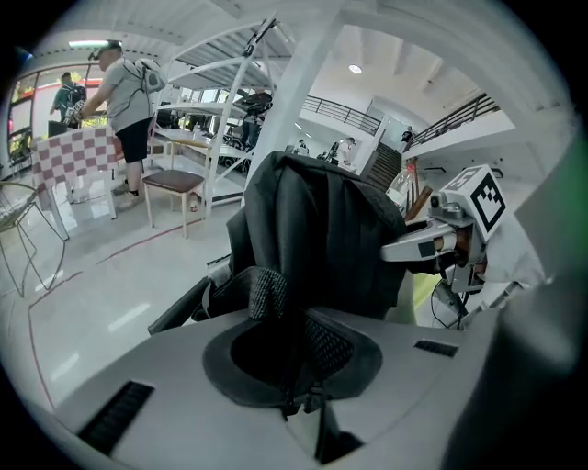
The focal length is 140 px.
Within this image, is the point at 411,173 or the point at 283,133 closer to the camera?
the point at 411,173

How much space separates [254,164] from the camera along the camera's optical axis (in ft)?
4.399

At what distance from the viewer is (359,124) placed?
15.700 feet

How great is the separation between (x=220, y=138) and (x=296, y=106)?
777 millimetres

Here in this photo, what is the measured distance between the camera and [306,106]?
5267 mm

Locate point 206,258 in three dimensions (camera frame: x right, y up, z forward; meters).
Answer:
(-0.641, -0.175, 0.937)

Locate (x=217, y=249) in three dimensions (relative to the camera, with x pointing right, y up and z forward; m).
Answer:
(-0.604, -0.114, 1.042)

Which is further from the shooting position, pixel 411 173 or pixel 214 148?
pixel 214 148

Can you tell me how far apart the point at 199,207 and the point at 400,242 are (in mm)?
1561

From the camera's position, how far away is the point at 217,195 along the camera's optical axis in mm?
1362

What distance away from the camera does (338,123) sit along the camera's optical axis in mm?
5061

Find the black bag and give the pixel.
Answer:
[322, 240]

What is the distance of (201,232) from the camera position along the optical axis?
3.582 ft

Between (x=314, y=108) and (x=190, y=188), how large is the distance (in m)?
7.411

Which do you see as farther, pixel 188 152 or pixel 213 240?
pixel 188 152

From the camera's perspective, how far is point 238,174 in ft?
5.670

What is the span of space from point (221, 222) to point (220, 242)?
28.4 cm

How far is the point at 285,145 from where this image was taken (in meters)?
1.321
